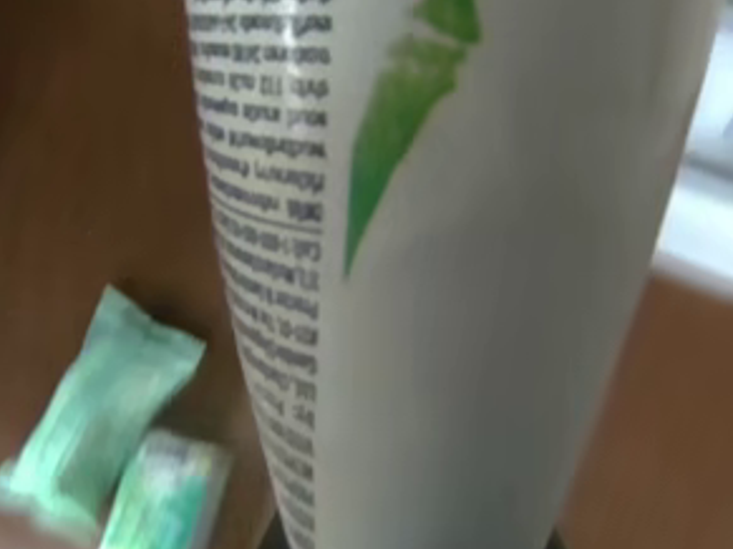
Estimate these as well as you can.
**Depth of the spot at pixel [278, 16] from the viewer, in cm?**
5.6 centimeters

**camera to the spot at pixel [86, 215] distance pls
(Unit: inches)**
22.3 inches

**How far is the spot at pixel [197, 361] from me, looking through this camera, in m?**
0.492 meters

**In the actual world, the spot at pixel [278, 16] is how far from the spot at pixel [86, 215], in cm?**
54.3 centimeters

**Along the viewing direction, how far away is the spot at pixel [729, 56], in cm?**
38.0 centimeters

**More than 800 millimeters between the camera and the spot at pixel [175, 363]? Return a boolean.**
false

